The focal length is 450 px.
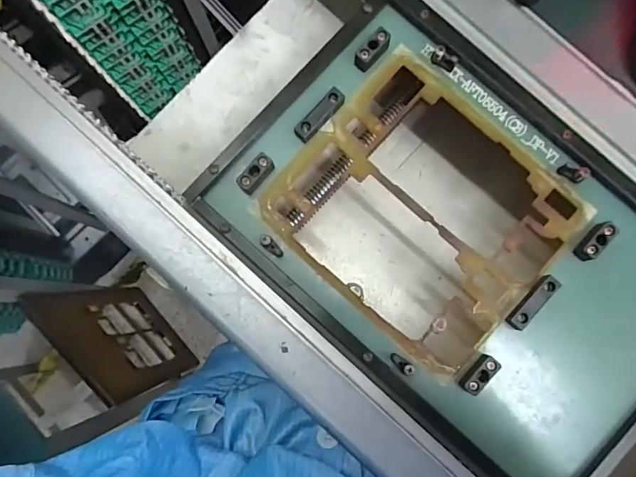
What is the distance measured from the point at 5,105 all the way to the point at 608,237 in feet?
1.522

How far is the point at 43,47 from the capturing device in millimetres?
1057

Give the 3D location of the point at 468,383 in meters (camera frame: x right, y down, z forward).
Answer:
(0.108, 0.105, 0.309)

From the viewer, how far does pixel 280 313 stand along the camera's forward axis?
1.080ft

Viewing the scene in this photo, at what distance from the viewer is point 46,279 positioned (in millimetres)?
856

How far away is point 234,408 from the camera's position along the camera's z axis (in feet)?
1.263

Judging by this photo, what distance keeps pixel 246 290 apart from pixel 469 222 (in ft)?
0.778

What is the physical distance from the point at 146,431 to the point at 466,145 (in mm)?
370

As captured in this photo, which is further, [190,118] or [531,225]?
[190,118]

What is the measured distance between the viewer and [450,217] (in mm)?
447

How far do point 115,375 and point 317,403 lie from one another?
0.582 metres

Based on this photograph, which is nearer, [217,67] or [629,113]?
[629,113]

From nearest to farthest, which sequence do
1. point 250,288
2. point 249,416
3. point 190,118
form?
point 250,288 < point 249,416 < point 190,118

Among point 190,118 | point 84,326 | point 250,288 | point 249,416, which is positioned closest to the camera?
point 250,288

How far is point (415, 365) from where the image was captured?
0.326 meters

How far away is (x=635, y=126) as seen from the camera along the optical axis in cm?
33.6

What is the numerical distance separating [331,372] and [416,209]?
5.57 inches

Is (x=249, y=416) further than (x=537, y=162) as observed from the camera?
Yes

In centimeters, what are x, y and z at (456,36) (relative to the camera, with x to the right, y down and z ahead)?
(11.2, -16.0, 36.9)

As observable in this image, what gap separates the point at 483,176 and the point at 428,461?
0.269 m

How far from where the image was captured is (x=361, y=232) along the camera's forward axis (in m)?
0.453

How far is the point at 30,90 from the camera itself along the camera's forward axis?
0.361 metres

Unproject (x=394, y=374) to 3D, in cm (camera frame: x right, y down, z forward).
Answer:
(5.6, 10.0, 31.9)
